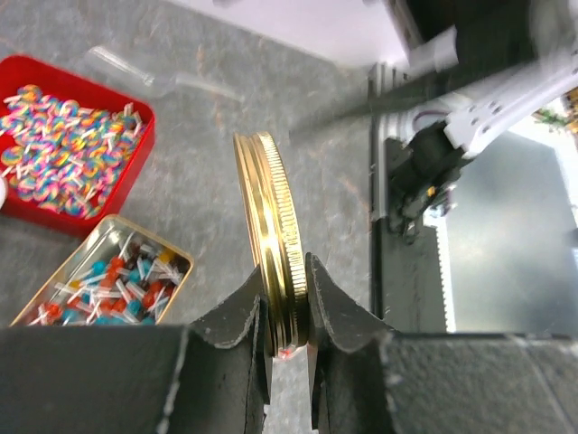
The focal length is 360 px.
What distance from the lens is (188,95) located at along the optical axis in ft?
1.85

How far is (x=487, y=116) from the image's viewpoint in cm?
46.2

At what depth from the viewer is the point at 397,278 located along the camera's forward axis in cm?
55.6

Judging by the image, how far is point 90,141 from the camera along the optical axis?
450 mm

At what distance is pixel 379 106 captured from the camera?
0.567 feet

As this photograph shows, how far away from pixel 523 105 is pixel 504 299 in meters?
0.35

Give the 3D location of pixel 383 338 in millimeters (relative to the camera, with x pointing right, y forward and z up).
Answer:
(9, 34, -12)

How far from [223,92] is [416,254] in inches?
16.55

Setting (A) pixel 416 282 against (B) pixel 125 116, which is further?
(A) pixel 416 282

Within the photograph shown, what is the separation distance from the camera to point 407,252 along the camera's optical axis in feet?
1.91

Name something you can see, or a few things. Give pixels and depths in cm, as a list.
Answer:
- gold lid (266,207): 10.0 cm

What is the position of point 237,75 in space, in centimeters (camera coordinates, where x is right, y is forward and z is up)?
(-10.0, 61.6, 24.9)

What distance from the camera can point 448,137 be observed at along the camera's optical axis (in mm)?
503

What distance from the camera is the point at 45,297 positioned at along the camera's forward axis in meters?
0.37

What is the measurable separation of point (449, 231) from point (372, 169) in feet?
0.59

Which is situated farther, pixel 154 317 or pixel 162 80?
pixel 162 80

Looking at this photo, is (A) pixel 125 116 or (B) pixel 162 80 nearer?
(A) pixel 125 116

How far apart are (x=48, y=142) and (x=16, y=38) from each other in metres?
0.20
